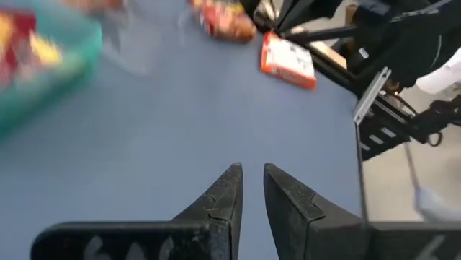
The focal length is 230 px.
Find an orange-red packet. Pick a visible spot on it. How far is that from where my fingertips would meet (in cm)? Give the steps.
Where the fingertips would meet: pixel (254, 173), depth: about 11.0 cm
Orange-red packet: pixel (285, 58), depth: about 50.2 cm
Ahead = object depth - fingertip depth = 50.2 - 11.0 = 39.2 cm
Right of the fingertips: about 10.4 cm
Down from the fingertips: about -17.8 cm
Total distance = sqrt(ahead^2 + right^2 + down^2) = sqrt(39.2^2 + 10.4^2 + (-17.8)^2) = 44.3 cm
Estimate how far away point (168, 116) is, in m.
0.32
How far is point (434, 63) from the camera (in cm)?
53.3
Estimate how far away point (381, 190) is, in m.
1.55
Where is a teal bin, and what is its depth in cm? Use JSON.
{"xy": [65, 27], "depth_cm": 27.3}
